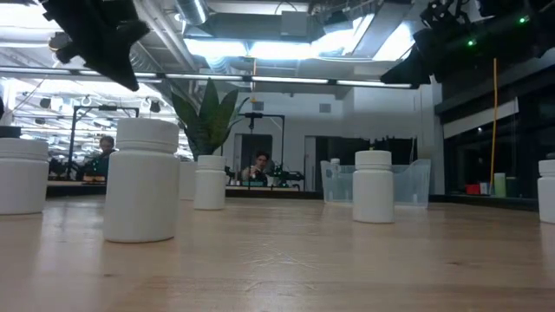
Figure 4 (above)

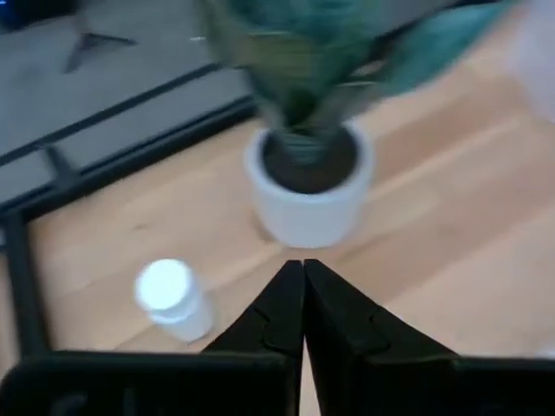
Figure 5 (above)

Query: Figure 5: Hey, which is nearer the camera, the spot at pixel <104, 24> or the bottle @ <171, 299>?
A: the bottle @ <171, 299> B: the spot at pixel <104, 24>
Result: A
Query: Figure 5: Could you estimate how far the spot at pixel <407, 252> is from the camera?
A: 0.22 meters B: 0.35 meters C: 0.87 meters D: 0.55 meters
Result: B
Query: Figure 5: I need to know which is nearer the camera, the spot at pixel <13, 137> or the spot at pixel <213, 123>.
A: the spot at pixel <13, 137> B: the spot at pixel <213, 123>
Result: B
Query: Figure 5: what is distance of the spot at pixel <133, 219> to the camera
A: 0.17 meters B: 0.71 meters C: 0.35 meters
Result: C
